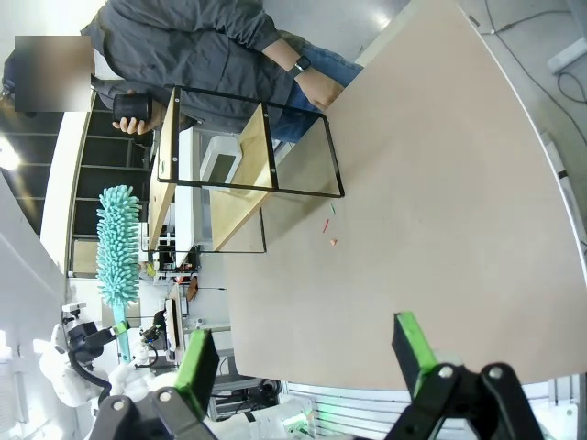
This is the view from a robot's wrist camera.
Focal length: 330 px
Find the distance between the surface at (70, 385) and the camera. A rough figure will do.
60 cm
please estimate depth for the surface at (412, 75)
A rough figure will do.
50 cm
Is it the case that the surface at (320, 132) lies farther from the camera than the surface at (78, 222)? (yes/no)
No
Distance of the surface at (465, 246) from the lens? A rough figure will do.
42 cm
